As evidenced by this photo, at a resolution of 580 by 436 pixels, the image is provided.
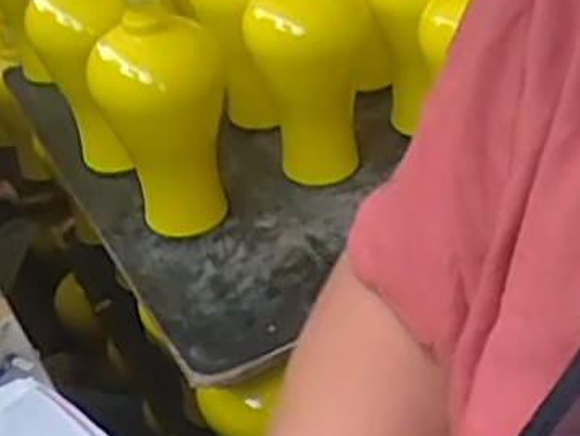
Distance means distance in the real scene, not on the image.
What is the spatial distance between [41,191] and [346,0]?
70.8cm

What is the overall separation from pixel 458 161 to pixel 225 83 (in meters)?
0.468

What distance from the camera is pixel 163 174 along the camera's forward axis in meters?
0.750

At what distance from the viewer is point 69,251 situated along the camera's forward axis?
118.0cm

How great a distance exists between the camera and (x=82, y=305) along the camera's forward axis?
1206mm

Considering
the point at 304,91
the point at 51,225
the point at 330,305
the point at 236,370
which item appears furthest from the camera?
the point at 51,225

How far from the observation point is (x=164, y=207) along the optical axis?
30.49 inches

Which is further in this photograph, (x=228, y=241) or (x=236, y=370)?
(x=228, y=241)

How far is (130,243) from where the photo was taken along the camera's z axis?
30.20 inches

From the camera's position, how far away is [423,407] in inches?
13.16

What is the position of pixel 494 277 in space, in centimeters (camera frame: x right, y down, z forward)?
(6.4, 1.9, 28.4)

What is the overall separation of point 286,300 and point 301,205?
0.439 ft

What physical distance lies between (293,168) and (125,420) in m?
0.471

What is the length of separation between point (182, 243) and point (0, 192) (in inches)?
26.60

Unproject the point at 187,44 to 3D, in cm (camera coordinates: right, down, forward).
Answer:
(-7.7, -13.0, 68.5)

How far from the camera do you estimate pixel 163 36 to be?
0.658 meters

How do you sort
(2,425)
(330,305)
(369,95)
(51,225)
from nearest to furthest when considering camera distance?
(330,305) → (2,425) → (369,95) → (51,225)

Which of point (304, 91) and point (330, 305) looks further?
point (304, 91)

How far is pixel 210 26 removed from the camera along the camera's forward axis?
0.724m

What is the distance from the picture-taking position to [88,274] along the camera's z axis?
47.38 inches

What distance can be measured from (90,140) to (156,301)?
0.217 meters

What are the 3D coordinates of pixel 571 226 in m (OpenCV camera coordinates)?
(0.076, 0.002, 0.243)
